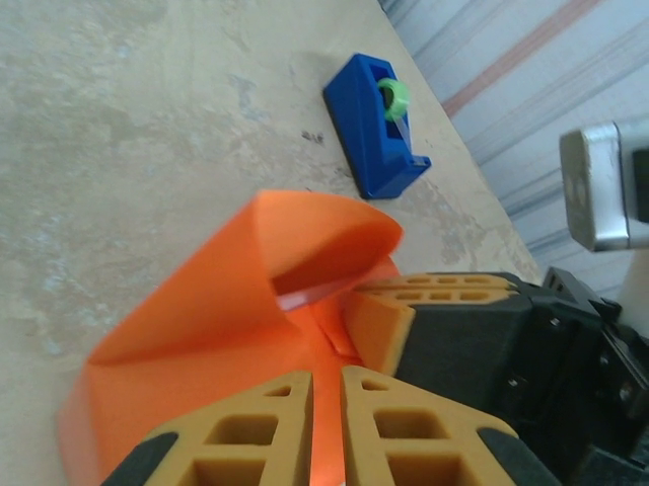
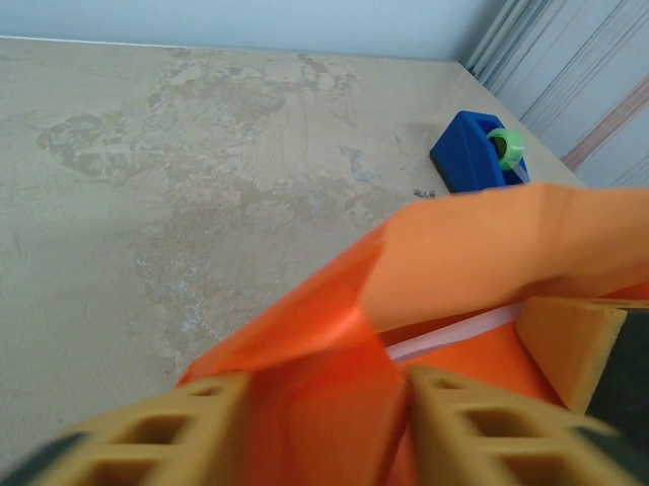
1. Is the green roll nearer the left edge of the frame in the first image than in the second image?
Yes
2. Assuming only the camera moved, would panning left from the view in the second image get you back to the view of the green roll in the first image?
No
